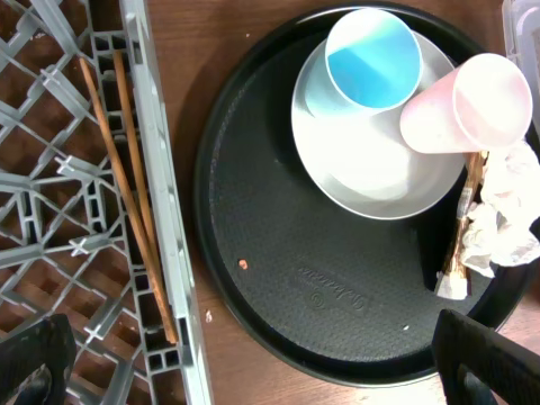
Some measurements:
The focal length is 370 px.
The distance from the fingertips to the chopsticks seen at (131, 214) is 8.8 in.
